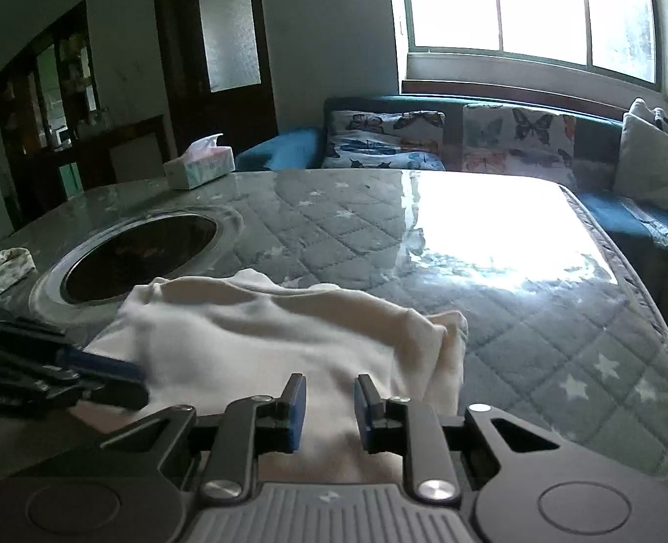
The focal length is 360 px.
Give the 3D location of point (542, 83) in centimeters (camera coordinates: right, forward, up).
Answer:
(145.4, 201.1, 133.8)

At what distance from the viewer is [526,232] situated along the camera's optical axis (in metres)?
0.39

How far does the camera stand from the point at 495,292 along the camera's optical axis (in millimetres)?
292

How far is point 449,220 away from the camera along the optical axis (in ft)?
1.40

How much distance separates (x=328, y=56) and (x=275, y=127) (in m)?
0.57

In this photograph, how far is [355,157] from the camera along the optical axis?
5.540 feet

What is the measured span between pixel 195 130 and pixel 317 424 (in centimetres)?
281.9

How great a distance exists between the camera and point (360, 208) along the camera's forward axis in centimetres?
47.6

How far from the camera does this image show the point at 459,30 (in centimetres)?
213.7

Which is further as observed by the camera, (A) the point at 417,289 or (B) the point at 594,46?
(B) the point at 594,46

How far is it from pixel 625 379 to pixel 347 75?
2.09m

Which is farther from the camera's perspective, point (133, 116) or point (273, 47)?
point (133, 116)

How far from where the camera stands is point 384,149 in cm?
171.9

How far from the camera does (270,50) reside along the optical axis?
6.303 ft

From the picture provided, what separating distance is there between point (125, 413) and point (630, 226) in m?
1.65

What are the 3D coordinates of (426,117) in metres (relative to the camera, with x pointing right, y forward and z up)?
(0.472, 1.713, 0.790)

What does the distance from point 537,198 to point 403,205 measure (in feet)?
0.70

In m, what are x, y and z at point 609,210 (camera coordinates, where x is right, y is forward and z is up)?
(1.217, 1.260, 0.290)

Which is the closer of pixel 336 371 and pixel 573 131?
pixel 336 371

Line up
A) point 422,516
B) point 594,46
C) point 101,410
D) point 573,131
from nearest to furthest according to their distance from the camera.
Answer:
point 422,516 < point 101,410 < point 573,131 < point 594,46

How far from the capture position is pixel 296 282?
0.33 meters

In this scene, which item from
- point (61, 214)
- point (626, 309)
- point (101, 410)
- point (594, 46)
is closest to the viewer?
point (101, 410)

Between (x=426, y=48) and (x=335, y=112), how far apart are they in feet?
3.65
